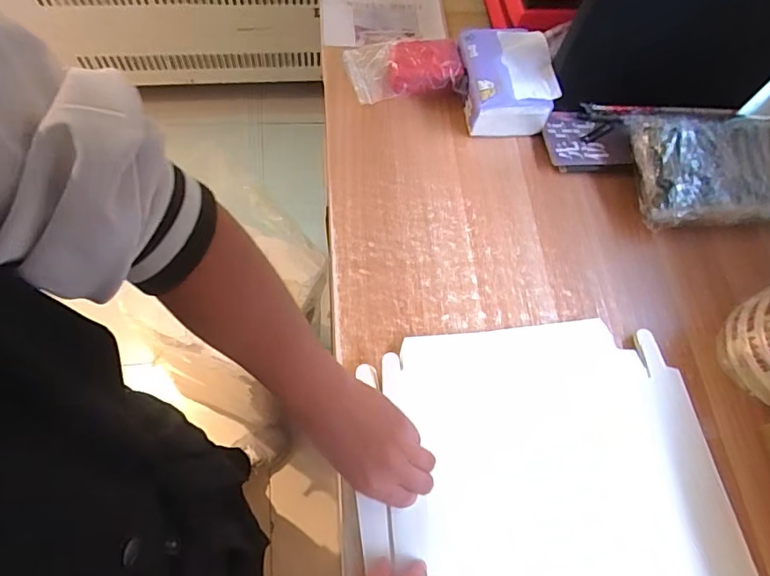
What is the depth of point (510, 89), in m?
0.624
